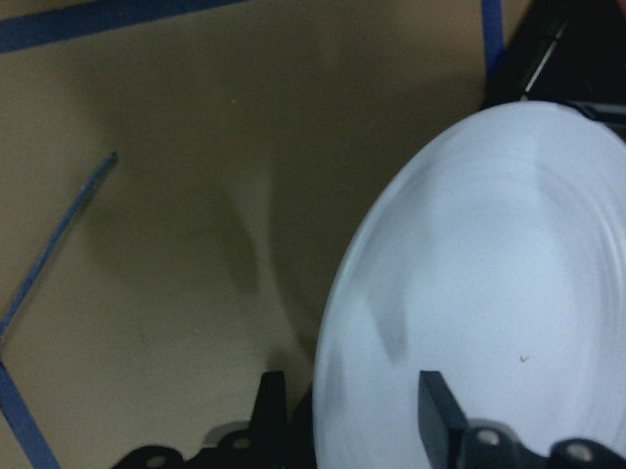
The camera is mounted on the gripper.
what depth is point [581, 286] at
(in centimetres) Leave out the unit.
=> 19.9
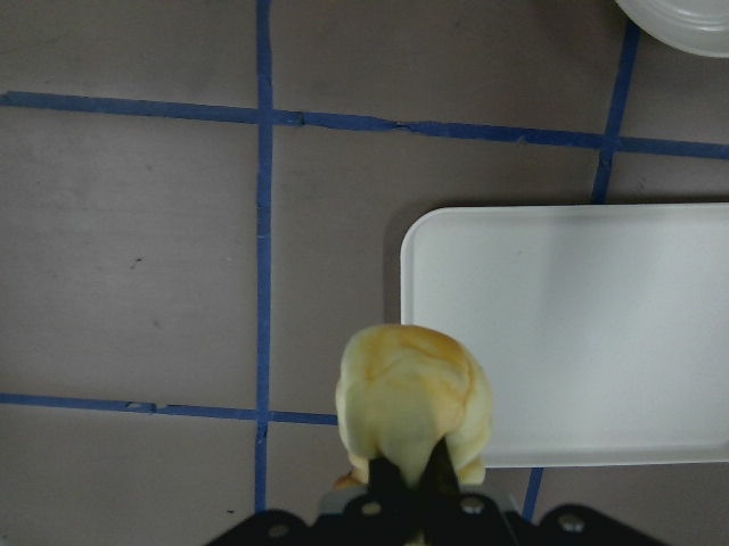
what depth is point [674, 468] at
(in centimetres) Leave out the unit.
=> 45.4
